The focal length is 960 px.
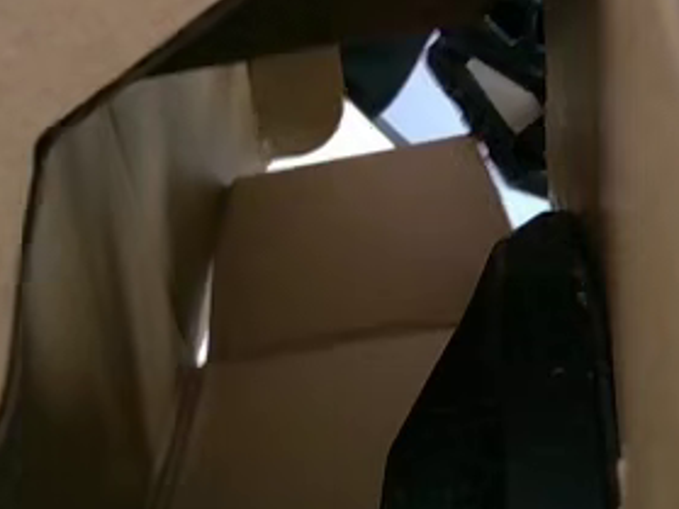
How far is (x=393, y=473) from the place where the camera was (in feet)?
0.212

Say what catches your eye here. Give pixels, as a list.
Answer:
- wall (672, 193)

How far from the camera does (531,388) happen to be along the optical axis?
2.58 inches

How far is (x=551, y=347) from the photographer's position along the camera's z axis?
0.068m

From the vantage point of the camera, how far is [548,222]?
8.0cm

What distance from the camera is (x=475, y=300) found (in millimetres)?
74

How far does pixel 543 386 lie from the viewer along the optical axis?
0.065 m

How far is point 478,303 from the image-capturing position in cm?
7.3
